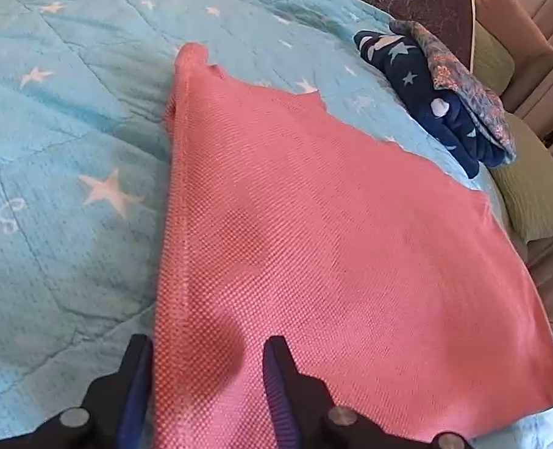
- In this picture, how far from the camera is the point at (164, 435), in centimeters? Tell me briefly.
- About 8.9 cm.
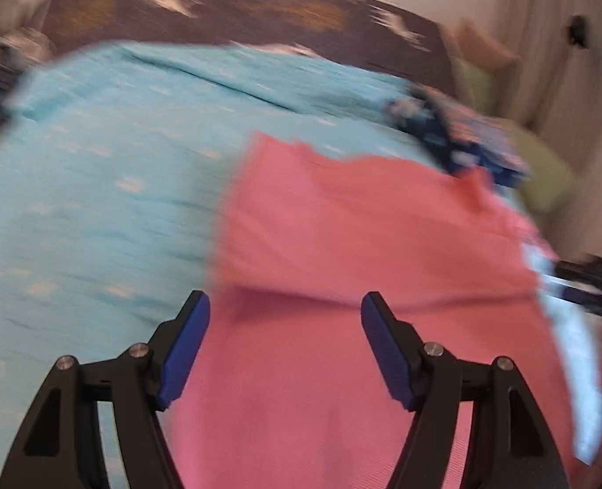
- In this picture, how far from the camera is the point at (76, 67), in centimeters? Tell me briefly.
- About 51.1 cm.
